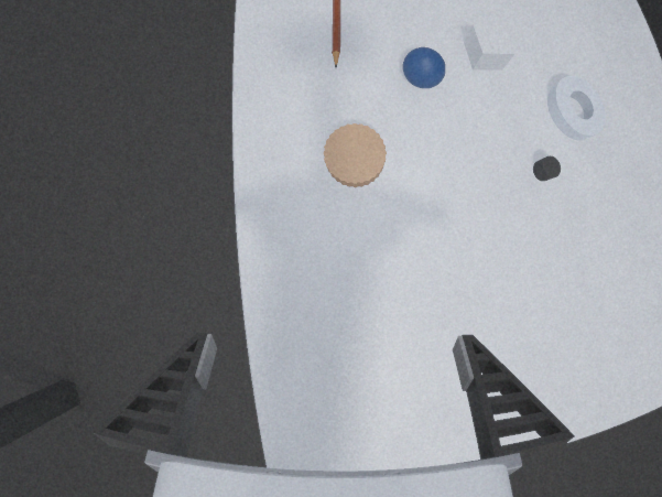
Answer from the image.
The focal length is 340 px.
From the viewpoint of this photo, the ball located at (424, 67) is 25.6 centimeters away.
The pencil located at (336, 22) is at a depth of 29.0 centimeters.
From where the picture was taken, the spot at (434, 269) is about 29.5 centimeters away.
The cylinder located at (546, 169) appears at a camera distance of 26.4 centimeters.
